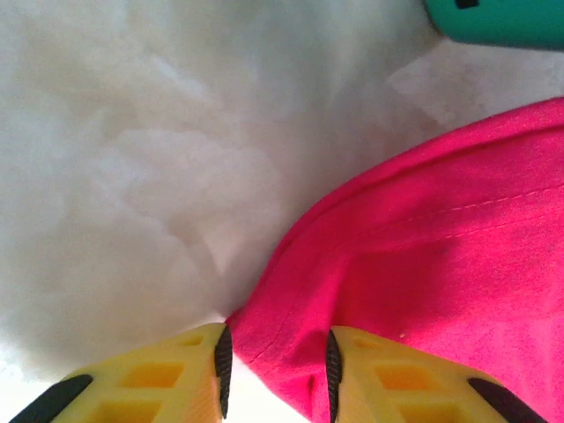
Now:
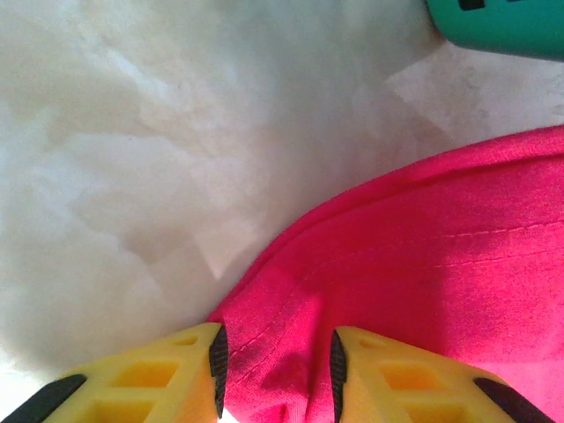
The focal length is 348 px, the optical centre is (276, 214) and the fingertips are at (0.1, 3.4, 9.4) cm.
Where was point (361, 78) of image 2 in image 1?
[368, 75]
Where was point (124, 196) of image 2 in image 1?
[166, 184]
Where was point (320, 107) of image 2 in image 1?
[333, 102]
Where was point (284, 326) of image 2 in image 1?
[305, 306]
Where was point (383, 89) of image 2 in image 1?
[389, 84]
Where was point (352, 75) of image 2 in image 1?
[360, 72]
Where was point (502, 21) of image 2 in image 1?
[496, 17]
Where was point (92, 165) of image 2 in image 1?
[139, 157]
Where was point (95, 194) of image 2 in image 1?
[142, 183]
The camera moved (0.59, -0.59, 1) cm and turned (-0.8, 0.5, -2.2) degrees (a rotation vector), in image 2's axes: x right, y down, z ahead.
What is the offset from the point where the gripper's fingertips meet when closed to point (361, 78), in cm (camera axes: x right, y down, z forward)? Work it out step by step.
Same point in image 1: (368, 75)
Lens distortion: small
Corrected for the turn = (368, 75) rotated by (0.8, -0.5, 2.2) degrees = (371, 73)
Parallax in x = 371 − 361 = 10 px
Pixels from centre = 371 − 276 = 95 px
Depth = (focal length × move right − pixels from centre × move ahead) ÷ parallax = (348 × 0.59 − 95 × 1) ÷ 10 = (205.32 − 95) ÷ 10 = 110.32 ÷ 10 = 11.0 cm
Right of the camera = (x − centre x) × depth ÷ focal length = (361 − 276) × 11.0 ÷ 348 = 2.7 cm
Down from the camera = (y − centre y) × depth ÷ focal length = (78 − 214) × 11.0 ÷ 348 = -4.3 cm
Offset = (right, down, depth) − fingertips = (2.7, -4.3, 11.0) − (0.1, 3.4, 9.4) = (2.6, -7.7, 1.6) cm
Between the fingers? no
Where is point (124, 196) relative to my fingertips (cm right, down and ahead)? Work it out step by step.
Same point in image 1: (166, 184)
Lens distortion: small
Corrected for the turn = (166, 184) rotated by (0.8, -0.5, 2.2) degrees = (164, 175)
Parallax in x = 164 − 124 = 40 px
Pixels from centre = 164 − 276 = -112 px
Depth = (focal length × move right − pixels from centre × move ahead) ÷ parallax = (348 × 0.59 − (-112) × 1) ÷ 40 = (205.32 − (-112)) ÷ 40 = 317.32 ÷ 40 = 7.9 cm
Right of the camera = (x − centre x) × depth ÷ focal length = (124 − 276) × 7.9 ÷ 348 = -3.5 cm
Down from the camera = (y − centre y) × depth ÷ focal length = (196 − 214) × 7.9 ÷ 348 = -0.4 cm
Offset = (right, down, depth) − fingertips = (-3.5, -0.4, 7.9) − (0.1, 3.4, 9.4) = (-3.6, -3.8, -1.5) cm
Between the fingers? no
